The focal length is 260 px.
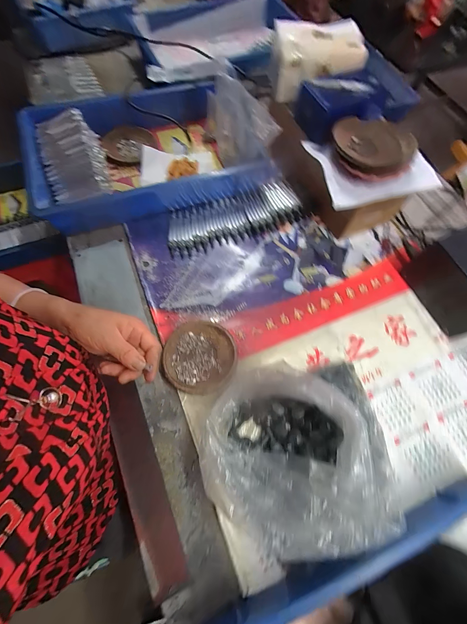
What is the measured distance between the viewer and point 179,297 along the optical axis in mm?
469

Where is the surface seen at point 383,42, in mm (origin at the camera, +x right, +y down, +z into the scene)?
(579, -1041, 1021)

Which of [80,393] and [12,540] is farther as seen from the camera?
[80,393]

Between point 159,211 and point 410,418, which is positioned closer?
point 410,418

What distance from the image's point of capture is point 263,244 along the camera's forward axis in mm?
519

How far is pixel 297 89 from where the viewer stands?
1.618ft

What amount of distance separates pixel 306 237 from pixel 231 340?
27.2 cm

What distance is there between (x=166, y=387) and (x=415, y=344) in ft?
1.40

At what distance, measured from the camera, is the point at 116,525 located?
1.315 ft

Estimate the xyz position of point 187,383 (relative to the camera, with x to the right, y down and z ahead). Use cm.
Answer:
(-6.9, 10.8, 40.0)

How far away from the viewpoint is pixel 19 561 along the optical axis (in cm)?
20.0

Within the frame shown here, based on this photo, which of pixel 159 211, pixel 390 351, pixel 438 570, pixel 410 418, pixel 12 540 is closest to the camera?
pixel 12 540

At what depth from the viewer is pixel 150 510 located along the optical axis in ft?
1.22

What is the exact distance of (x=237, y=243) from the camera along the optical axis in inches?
20.45

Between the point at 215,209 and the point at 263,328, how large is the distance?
27.0cm

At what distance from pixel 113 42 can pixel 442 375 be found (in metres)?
1.00

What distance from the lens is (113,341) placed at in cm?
31.6

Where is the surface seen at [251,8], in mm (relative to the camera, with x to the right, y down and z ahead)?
(47, -794, 692)

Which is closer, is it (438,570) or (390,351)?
(438,570)

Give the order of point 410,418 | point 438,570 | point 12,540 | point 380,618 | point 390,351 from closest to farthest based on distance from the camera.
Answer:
point 12,540 → point 380,618 → point 438,570 → point 410,418 → point 390,351

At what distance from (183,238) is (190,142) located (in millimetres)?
261

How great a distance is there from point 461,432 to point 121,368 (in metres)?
0.51

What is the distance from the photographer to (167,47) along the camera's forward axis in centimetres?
61.2
